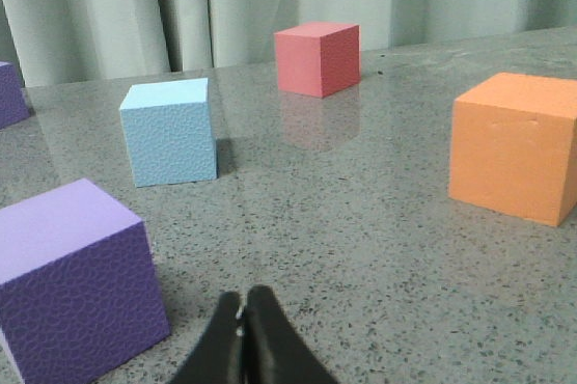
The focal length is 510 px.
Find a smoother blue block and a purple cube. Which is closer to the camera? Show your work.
Smoother blue block: pixel (165, 116), depth ~ 35.0 cm
Purple cube: pixel (59, 262), depth ~ 18.7 cm
Depths: 18.7 < 35.0
Answer: purple cube
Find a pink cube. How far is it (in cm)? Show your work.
Location: (318, 54)
Opposite edges: (276, 59), (359, 59)
Apparent size = 359 - 276 = 83 px
Actual size ~ 8.5 cm
Depth = focal length * actual size / apparent size = 510 * 8.5 / 83 = 52.2 cm
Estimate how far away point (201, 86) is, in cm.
37.8
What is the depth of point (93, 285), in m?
0.198
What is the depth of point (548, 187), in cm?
26.5
